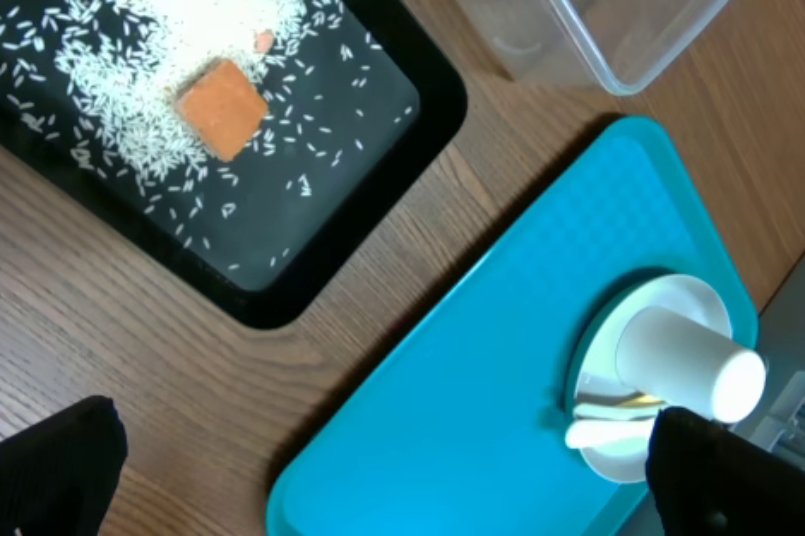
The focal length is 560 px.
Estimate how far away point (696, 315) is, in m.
0.490
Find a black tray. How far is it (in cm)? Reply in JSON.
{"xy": [295, 235], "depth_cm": 33.7}
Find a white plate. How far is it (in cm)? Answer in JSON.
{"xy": [677, 293], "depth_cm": 47.1}
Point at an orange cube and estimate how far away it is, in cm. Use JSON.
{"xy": [223, 107], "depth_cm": 28.5}
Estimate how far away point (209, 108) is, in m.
0.282
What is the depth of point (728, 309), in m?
0.515
